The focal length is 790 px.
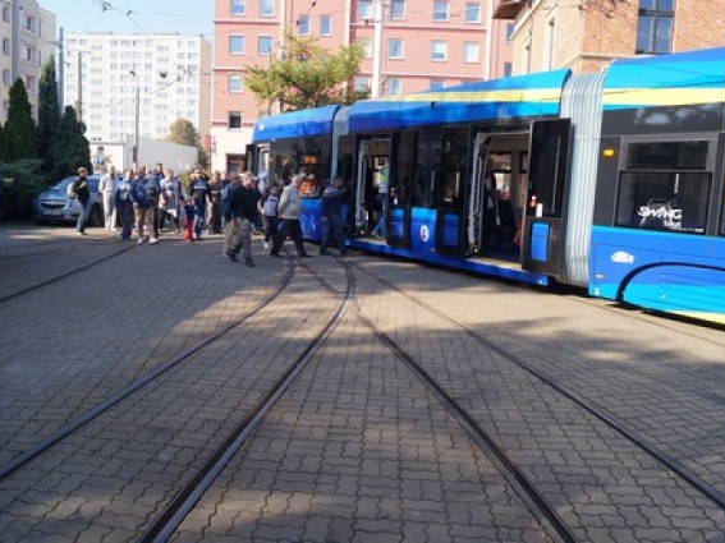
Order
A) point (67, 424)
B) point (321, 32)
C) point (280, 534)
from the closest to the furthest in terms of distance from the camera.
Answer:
point (280, 534), point (67, 424), point (321, 32)

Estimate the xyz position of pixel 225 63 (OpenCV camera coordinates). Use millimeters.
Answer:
(-11357, -17305, 65460)

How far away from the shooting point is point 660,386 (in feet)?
23.1

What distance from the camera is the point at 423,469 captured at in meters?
4.78

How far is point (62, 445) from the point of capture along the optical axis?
4.94 meters

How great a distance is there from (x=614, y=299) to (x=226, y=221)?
770cm

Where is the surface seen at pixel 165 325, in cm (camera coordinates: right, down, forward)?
(-224, 61, 896)

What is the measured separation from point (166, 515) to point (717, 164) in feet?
26.9

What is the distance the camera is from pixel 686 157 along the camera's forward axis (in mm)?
10001

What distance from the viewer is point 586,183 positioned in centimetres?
1132

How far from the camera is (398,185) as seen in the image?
52.3 ft

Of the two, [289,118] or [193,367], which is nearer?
[193,367]

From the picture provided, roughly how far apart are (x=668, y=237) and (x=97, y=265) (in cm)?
961

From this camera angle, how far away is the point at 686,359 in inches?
321

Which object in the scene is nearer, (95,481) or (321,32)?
(95,481)

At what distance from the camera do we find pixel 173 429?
5.32m

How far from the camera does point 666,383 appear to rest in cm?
712

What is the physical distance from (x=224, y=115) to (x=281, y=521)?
212 feet

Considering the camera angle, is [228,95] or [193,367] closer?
[193,367]

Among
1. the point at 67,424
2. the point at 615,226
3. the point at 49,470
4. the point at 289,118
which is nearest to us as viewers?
the point at 49,470

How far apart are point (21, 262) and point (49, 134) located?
2049 cm

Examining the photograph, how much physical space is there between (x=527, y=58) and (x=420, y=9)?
112 feet

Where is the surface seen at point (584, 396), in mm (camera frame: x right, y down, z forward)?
(1863, 1049, 6580)
